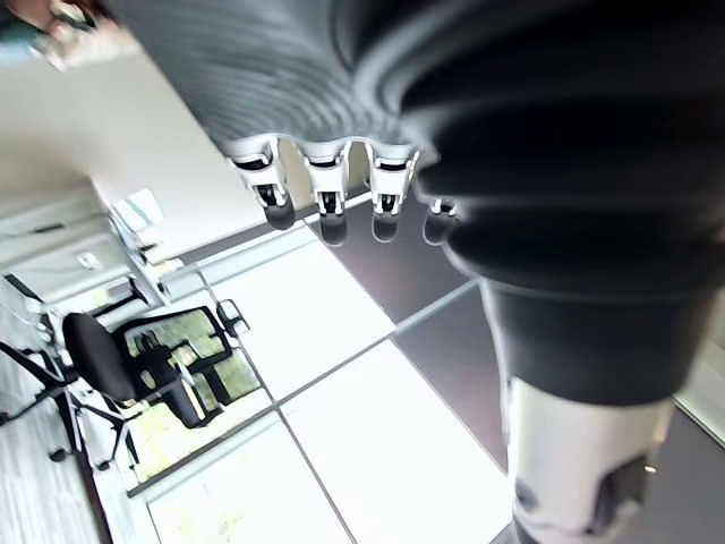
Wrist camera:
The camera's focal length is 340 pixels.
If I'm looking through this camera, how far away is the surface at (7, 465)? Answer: Roughly 47.4 in.
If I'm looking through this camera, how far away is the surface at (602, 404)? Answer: Roughly 2.5 in.
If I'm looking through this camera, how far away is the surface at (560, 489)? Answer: Roughly 2.9 in.
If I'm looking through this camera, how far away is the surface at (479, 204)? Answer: Roughly 2.4 in.
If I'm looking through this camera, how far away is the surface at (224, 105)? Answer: Roughly 3.1 in.
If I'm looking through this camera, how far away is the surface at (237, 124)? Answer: Roughly 3.4 in.
